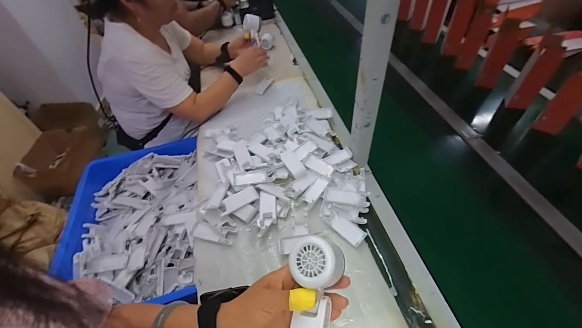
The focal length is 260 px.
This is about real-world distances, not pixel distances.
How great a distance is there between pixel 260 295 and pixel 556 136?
3.124 feet

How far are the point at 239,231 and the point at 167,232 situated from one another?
9.92 inches

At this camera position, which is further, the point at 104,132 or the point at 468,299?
the point at 104,132

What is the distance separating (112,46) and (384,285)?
38.95 inches

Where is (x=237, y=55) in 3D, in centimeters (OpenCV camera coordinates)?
(-20.2, -40.5, 99.1)

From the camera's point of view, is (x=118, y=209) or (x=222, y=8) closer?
(x=118, y=209)

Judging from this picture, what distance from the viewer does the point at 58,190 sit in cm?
155.8

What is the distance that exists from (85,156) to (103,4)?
1217mm

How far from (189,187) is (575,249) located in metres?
1.03

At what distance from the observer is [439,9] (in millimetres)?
1063

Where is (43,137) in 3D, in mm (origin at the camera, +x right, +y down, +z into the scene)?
(-1498, -158, 1599)

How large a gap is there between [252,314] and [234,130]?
61.0 centimetres

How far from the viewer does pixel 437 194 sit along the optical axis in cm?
74.3

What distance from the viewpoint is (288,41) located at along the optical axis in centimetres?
118.7

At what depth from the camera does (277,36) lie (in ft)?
4.03

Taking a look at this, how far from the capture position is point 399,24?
128.0 cm

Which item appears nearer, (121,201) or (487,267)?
(487,267)

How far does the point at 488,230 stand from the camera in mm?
709

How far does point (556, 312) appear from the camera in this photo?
0.61 metres

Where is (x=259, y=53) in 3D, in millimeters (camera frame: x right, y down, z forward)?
(-108, -374, 890)

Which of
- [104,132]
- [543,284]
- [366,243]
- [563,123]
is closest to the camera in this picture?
[366,243]

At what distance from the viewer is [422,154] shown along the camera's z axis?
744 mm

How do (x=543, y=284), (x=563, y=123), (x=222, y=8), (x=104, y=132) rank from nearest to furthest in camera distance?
(x=543, y=284), (x=563, y=123), (x=222, y=8), (x=104, y=132)
